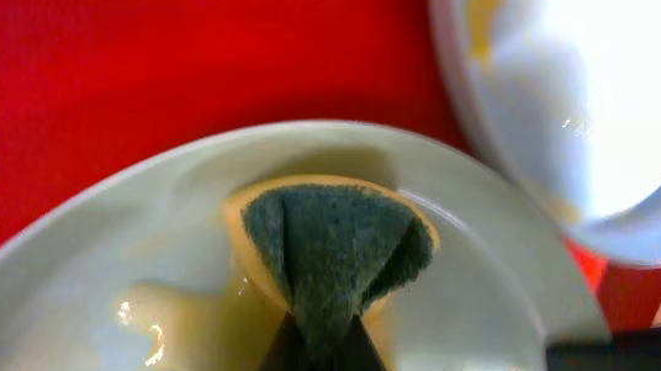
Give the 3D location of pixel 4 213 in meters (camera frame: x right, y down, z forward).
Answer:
(-0.070, 0.006, 0.084)

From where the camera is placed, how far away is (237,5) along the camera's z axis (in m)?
0.109

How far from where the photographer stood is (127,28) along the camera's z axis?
3.82 inches

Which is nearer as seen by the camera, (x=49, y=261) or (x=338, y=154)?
(x=49, y=261)

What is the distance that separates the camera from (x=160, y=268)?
9.8 cm

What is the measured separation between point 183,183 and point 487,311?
0.101 meters

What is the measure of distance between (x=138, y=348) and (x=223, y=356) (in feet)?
0.067

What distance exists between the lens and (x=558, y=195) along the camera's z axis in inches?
5.87

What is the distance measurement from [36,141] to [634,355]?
0.157m

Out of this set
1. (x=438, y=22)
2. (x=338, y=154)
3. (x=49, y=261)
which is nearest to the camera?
(x=49, y=261)

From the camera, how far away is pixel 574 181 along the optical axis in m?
0.153

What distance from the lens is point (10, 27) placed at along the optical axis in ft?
0.286

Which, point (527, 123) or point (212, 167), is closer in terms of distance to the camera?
point (212, 167)

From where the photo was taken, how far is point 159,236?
96 millimetres

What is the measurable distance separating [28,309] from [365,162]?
85 mm

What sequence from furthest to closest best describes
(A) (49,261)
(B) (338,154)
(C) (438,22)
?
(C) (438,22) > (B) (338,154) > (A) (49,261)

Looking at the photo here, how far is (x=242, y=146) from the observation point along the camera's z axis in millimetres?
98

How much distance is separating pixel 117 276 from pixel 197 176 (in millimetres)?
30

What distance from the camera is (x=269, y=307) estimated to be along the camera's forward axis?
10.5 cm

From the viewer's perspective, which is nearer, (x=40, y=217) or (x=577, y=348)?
(x=40, y=217)

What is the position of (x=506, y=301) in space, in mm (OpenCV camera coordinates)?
(57, 38, 131)

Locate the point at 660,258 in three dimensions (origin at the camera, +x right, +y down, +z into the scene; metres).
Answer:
(0.122, 0.027, 0.148)

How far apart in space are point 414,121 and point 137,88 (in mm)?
81
